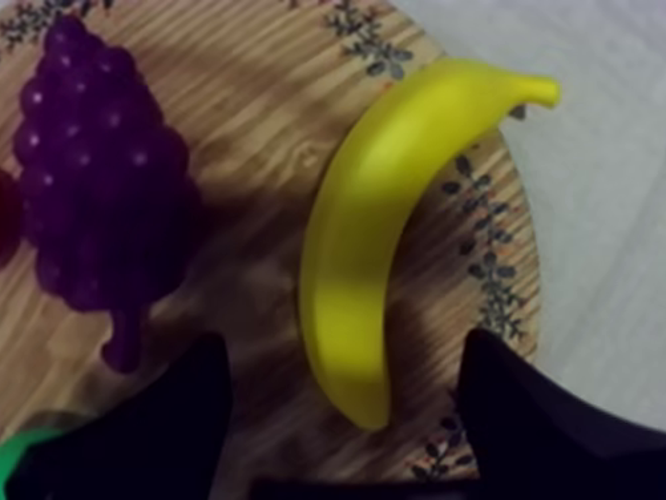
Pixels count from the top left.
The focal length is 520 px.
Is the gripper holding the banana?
No, the banana is lying beyond the gripper's open fingers.

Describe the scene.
A yellow toy banana and a purple toy bunch of grapes lie on a round, wood-patterned surface with a dark leafy border. Parts of a red item and a green item show at the left edge, and a pale surface lies beyond. The dark fingers of a gripper reach in from the bottom.

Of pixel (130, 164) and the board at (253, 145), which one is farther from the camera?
The board at (253, 145)

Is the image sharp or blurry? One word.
Blurry

